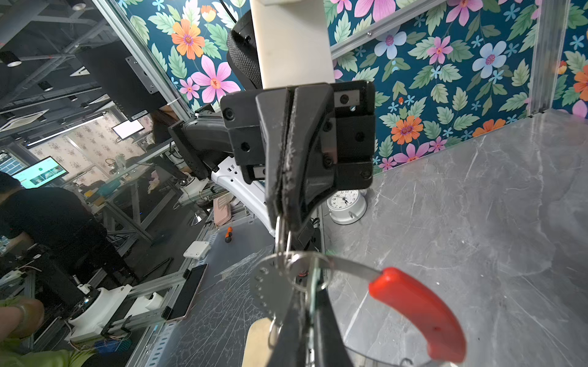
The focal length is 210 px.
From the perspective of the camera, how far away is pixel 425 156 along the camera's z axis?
698mm

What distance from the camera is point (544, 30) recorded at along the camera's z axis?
1.757ft

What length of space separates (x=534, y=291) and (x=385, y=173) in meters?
0.424

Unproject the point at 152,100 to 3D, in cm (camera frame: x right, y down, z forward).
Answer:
(-55.8, -25.7, 73.8)

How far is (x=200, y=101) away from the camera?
656mm

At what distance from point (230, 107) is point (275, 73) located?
0.120ft

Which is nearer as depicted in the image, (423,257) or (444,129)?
(423,257)

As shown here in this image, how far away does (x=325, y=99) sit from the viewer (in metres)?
0.116

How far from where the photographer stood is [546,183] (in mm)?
441

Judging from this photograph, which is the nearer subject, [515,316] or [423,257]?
[515,316]

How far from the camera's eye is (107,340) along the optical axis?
671 millimetres

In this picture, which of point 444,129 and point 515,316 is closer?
point 515,316

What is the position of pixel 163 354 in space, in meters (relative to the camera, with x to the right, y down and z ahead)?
(-0.373, 0.429, 0.531)

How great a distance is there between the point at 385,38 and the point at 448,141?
394 mm

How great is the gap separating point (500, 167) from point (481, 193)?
0.100m

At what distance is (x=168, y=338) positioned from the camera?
56.1 cm

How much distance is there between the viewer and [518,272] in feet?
1.155

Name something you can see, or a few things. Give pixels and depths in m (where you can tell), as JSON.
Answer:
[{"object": "white alarm clock", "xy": [346, 206], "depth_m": 0.588}, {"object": "round silver disc", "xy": [267, 286]}, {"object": "small silver ring", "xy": [281, 236]}, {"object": "larger split ring", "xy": [307, 270]}]
